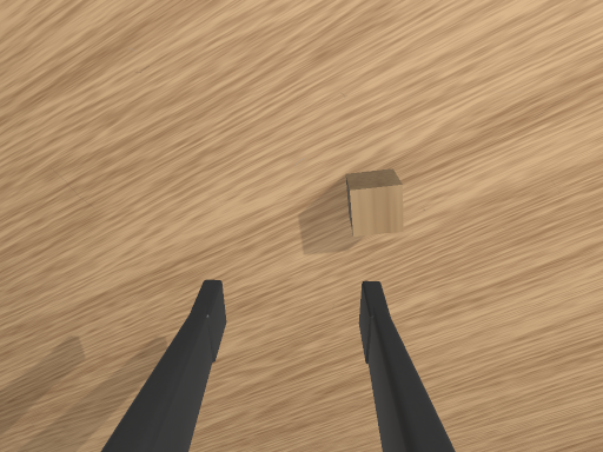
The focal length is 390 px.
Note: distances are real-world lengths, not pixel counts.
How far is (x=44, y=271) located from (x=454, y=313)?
0.302m

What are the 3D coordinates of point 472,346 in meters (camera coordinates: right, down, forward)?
(0.134, 0.094, 0.305)

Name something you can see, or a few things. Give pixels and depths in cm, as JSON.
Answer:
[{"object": "block", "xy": [375, 203], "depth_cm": 22.3}]

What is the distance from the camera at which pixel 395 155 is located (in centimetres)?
24.1

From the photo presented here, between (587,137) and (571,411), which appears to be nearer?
(587,137)

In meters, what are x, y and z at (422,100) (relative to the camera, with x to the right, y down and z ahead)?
(0.070, -0.073, 0.226)

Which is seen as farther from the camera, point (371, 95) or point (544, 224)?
point (544, 224)

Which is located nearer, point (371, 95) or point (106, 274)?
point (371, 95)

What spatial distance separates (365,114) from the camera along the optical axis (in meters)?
0.230

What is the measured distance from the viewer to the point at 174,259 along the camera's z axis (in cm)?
27.7

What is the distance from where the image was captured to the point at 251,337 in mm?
306

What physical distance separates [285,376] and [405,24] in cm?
26.8

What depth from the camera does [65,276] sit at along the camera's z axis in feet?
0.936

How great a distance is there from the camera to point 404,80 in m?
0.222

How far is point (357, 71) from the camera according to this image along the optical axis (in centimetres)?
22.0

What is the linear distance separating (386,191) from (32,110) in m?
0.215

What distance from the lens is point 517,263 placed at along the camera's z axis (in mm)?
271

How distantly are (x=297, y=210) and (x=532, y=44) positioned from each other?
162 mm
